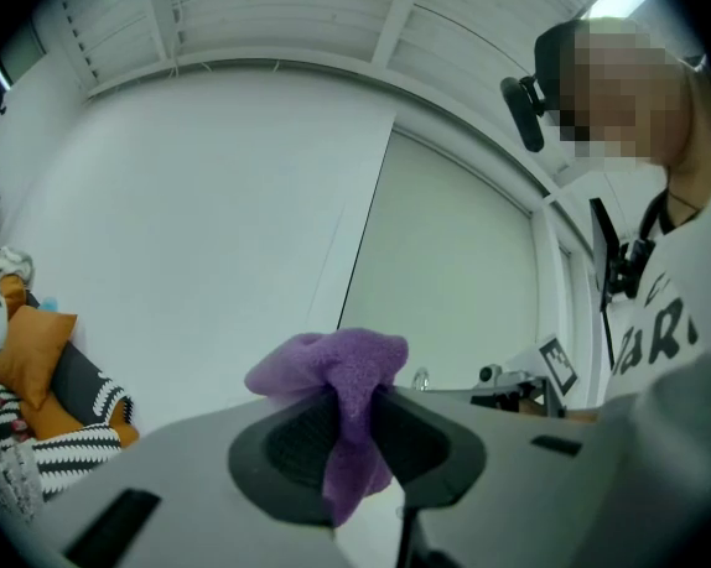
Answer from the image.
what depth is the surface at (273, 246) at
~0.563 m
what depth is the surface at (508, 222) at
~1.241 m
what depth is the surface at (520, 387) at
~0.117 m
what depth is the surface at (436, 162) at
~1.144 m
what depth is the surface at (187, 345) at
~0.426 m
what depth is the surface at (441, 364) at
~0.803 m
